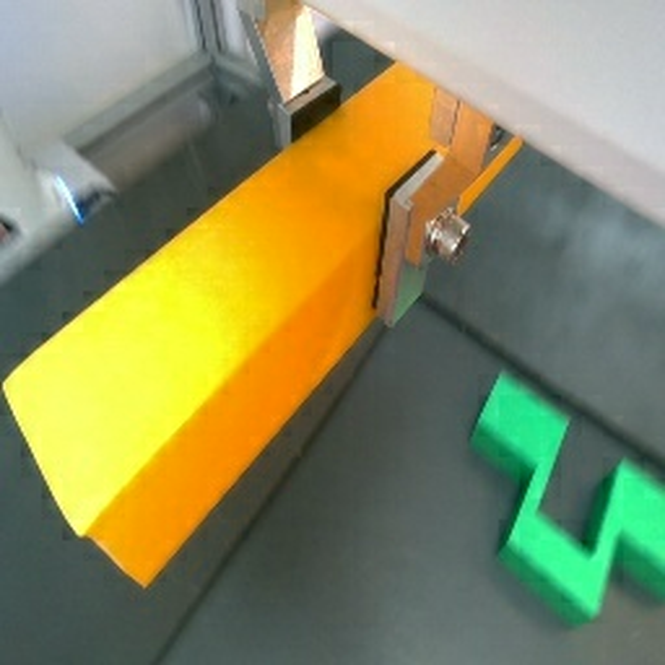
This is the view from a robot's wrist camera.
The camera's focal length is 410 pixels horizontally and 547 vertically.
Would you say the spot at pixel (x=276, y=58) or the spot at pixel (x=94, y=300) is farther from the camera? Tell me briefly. The spot at pixel (x=94, y=300).
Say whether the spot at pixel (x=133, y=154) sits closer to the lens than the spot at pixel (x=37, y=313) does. no
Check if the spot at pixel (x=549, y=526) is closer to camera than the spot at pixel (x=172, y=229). yes
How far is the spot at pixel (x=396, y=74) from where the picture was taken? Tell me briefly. Estimated at 16.4 centimetres.
